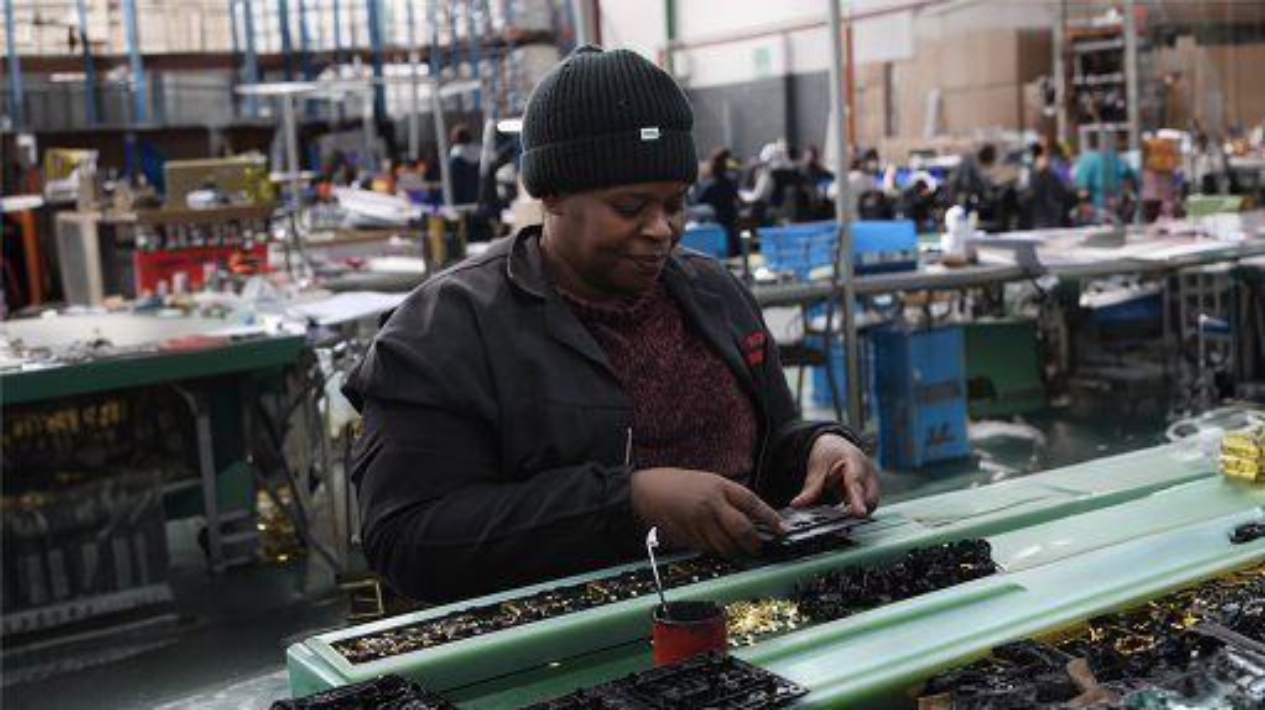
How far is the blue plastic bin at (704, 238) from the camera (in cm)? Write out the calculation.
Opposite edges: (680, 240), (728, 241)
Real span ≈ 22.8 cm
Span in pixels = √((728 − 680)² + (241 − 240)²) = 48 px
Focal length ≈ 1410 px
Distance = focal length × real span / span in pixels = 1410 × 22.8 / 48 = 669.8 cm
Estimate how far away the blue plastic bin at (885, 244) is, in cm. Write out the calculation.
Opposite edges: (851, 247), (918, 247)
Real span ≈ 27.0 cm
Span in pixels = 918 − 851 = 67 px
Distance = focal length × real span / span in pixels = 1410 × 27.0 / 67 = 568.2 cm
